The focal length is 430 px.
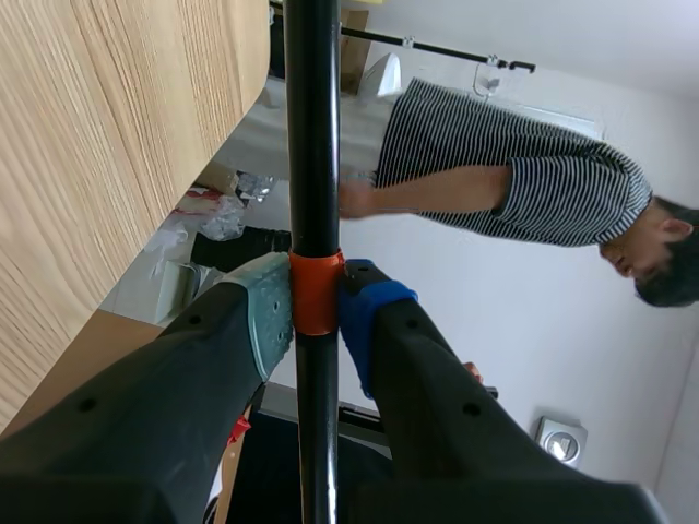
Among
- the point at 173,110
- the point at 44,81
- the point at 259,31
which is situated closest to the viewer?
the point at 44,81

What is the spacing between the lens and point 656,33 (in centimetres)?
176.1

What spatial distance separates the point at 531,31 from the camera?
1952 mm

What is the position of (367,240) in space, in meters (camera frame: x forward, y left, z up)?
(2.298, -0.060, 0.102)

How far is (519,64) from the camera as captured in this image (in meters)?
1.410

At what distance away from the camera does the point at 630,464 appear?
2168 millimetres

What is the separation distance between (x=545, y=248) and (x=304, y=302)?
2.327 m

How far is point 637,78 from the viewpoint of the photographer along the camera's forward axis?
6.843 ft

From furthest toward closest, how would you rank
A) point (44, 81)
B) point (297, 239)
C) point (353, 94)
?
point (353, 94)
point (44, 81)
point (297, 239)

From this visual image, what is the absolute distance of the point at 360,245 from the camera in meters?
2.301

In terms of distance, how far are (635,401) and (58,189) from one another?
2628mm

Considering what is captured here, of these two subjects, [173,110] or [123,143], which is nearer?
[123,143]

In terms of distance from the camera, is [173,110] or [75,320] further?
[173,110]

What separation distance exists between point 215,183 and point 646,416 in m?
2.376

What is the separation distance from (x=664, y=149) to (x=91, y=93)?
8.667 feet

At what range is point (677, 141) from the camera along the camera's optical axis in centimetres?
215.8

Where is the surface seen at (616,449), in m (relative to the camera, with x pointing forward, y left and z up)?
(2.175, -1.342, -0.979)

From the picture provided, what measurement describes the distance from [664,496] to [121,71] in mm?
2807

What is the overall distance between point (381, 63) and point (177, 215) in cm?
109.3

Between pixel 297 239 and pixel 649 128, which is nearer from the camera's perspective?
pixel 297 239

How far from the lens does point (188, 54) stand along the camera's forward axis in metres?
0.289

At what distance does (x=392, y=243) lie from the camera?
7.514ft

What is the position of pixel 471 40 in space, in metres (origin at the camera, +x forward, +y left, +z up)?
(2.135, -0.579, 1.103)
